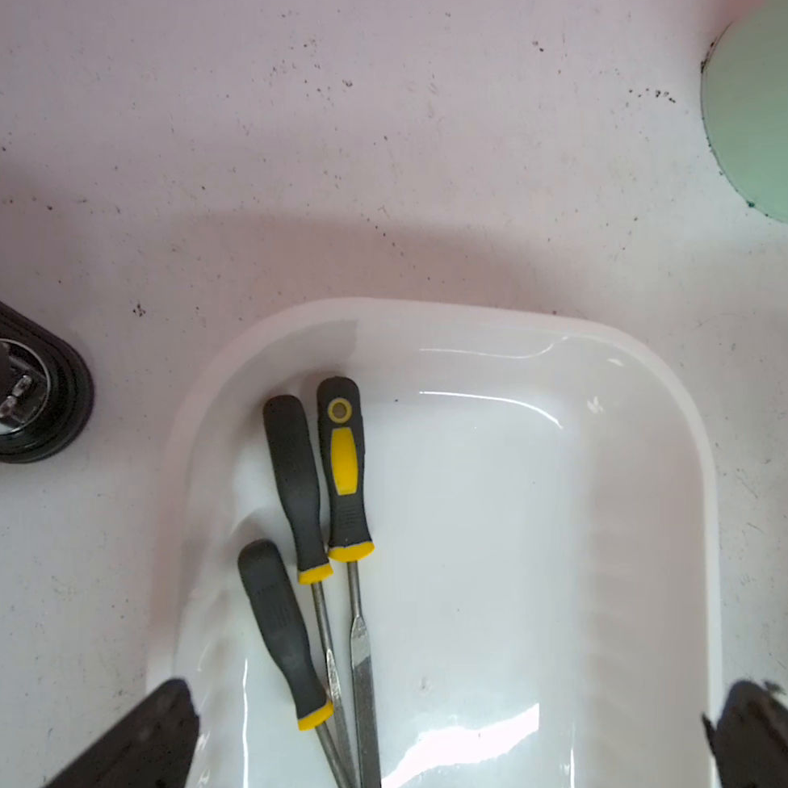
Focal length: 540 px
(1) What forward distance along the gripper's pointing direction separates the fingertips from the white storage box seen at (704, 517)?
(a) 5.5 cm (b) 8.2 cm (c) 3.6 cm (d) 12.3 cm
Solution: (b)
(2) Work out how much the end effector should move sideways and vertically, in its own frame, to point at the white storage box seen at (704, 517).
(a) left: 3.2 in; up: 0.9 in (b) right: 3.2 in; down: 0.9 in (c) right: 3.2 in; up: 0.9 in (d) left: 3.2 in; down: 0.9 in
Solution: (b)
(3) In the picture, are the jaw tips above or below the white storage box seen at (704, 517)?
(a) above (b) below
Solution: (b)
